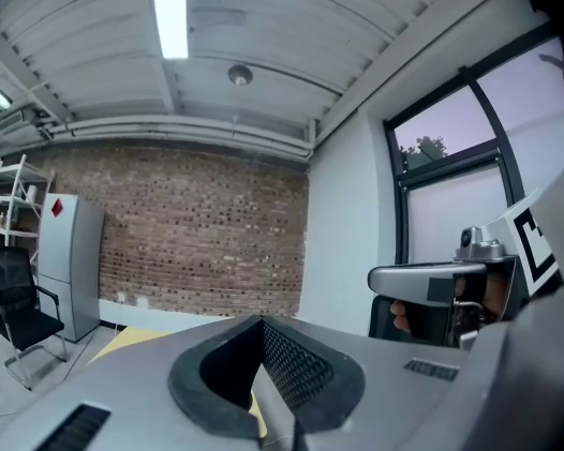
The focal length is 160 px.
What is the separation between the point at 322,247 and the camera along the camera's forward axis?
5.956 feet

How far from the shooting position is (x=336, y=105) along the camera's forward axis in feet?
5.180

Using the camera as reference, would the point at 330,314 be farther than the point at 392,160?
Yes

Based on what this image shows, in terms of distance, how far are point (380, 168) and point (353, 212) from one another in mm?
442

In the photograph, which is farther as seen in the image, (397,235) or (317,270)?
(317,270)

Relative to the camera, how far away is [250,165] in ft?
6.623

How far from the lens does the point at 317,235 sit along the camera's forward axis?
1936mm

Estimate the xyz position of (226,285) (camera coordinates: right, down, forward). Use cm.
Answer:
(-63.6, 70.3, 173.4)

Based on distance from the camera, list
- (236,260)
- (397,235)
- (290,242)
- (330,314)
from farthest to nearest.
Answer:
(290,242), (236,260), (330,314), (397,235)

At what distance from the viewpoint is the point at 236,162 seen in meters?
1.956

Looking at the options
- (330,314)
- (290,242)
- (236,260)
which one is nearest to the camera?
(330,314)

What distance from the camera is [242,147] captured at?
1982mm

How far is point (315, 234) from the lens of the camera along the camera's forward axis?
1.990 m

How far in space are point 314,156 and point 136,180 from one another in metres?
2.337

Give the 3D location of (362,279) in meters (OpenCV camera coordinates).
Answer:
(0.656, 0.418, 1.212)

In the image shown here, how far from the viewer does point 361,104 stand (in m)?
1.366

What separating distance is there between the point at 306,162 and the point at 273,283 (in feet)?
5.765

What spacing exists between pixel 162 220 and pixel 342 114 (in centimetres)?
227.4

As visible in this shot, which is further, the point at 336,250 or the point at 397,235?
the point at 336,250

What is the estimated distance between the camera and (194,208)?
1700mm

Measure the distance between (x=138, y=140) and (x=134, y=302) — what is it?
2.049m

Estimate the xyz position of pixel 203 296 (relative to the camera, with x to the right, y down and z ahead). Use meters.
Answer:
(-0.894, 0.816, 1.616)

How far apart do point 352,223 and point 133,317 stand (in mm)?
2597
